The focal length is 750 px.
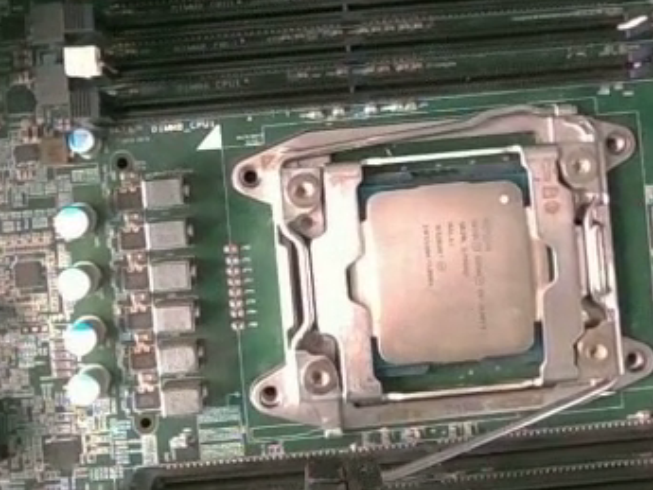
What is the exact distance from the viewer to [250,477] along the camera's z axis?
0.190m

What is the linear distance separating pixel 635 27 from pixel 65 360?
166 millimetres

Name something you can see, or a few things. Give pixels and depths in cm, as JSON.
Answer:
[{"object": "cpu cover", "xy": [318, 296], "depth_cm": 18.6}]

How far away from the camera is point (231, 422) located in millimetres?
193

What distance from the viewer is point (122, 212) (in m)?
0.188

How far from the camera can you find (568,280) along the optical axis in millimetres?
189

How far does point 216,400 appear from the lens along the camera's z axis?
193mm

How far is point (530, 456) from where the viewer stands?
0.636 ft

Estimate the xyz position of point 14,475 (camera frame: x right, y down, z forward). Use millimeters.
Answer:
(-80, 59, 191)

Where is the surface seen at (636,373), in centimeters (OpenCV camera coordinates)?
(7.9, 3.3, 19.7)

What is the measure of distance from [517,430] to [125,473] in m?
0.100

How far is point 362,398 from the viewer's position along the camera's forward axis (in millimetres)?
188

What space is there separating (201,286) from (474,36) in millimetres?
94

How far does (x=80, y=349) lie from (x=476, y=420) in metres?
0.101

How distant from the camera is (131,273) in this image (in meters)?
0.188
